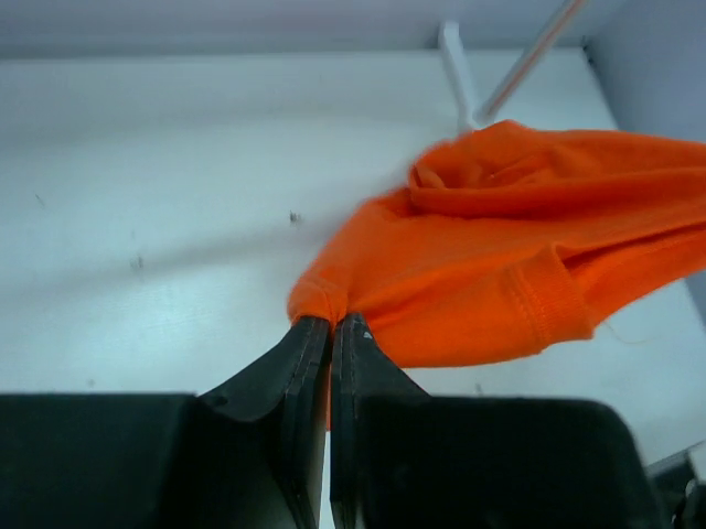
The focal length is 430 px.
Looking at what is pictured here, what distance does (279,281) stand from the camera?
53.3cm

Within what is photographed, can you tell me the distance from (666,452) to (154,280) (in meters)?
0.728

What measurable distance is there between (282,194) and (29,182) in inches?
11.48

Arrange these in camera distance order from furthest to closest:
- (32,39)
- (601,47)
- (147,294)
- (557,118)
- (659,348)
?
(601,47) > (557,118) > (659,348) > (32,39) > (147,294)

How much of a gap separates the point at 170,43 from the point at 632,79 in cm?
78.5

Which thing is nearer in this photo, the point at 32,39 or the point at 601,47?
the point at 32,39

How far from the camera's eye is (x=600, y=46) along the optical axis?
32.26 inches

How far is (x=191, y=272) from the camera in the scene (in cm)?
50.9

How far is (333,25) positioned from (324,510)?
2.169ft

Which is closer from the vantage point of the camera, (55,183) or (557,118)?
(55,183)

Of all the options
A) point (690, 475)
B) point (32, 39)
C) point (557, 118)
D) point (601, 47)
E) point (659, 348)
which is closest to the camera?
point (32, 39)

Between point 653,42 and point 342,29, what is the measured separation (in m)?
0.536

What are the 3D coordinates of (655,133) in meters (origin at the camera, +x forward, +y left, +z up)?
(0.753, -0.543, 0.243)

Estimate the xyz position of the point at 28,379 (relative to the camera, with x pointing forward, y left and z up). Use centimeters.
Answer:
(43.7, 32.9, -11.2)

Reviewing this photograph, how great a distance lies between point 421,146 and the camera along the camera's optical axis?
2.116 ft

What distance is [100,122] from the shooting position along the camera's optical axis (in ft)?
1.742

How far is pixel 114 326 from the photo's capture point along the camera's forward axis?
1.548ft

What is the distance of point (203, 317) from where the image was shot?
0.499 m

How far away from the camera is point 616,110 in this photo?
31.71 inches

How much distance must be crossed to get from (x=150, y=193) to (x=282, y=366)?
0.500 meters

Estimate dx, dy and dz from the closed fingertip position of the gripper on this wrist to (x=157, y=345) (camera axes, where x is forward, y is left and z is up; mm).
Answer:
(328, 208, -66)

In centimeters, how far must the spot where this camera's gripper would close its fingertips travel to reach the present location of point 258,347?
37.7

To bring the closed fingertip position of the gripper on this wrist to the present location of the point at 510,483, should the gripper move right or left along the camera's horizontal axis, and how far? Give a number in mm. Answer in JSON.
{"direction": "right", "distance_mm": 17}

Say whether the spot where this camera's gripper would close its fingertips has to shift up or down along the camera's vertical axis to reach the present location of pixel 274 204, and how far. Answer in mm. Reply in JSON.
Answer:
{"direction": "up", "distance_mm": 103}

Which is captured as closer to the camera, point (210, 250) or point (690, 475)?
point (210, 250)

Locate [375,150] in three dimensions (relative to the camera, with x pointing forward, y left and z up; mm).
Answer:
(622, -39, 174)

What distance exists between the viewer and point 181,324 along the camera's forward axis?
1.610 feet
